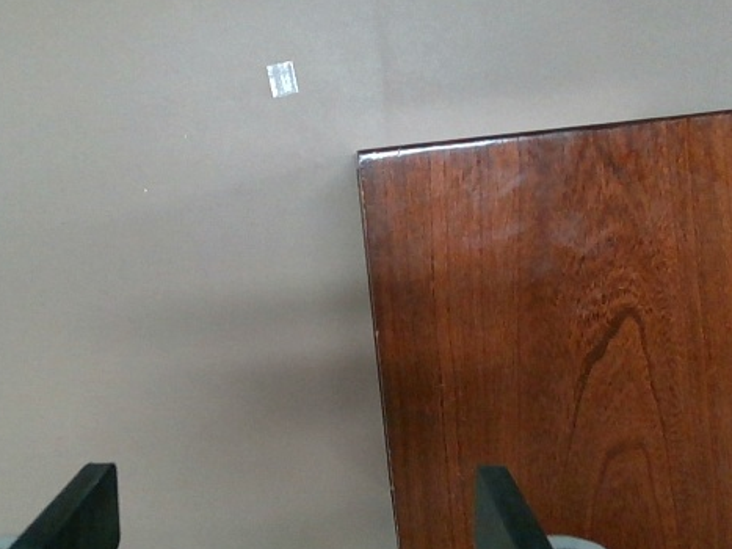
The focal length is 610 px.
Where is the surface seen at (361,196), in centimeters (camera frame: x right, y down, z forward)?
(-0.3, -4.7, 36.3)

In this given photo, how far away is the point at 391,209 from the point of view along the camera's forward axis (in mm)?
364

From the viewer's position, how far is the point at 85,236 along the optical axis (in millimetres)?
564

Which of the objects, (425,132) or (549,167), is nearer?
(549,167)

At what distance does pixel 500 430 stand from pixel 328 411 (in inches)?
9.78

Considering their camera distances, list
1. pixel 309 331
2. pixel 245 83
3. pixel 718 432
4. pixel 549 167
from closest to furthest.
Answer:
pixel 549 167
pixel 718 432
pixel 245 83
pixel 309 331

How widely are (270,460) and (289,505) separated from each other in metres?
0.053

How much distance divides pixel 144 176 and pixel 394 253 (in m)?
0.303

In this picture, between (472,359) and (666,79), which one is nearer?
(472,359)

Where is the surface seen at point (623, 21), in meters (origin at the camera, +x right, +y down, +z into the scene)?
(0.233, -0.231, 0.552)

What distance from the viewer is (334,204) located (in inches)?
22.45

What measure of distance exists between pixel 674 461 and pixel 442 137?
321 mm

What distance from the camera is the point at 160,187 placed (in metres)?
0.559

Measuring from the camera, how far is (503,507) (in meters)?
0.129

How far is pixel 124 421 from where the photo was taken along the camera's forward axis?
59.9 centimetres

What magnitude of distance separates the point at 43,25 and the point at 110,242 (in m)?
0.206

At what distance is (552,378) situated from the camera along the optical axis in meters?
0.389

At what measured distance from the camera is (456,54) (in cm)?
55.0

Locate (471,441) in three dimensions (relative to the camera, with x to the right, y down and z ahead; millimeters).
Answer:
(66, 106, 394)

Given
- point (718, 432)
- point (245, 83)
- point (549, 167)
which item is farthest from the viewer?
point (245, 83)

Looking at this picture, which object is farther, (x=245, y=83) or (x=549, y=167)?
(x=245, y=83)

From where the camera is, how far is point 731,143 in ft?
1.206

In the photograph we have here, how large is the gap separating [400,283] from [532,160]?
0.351 ft
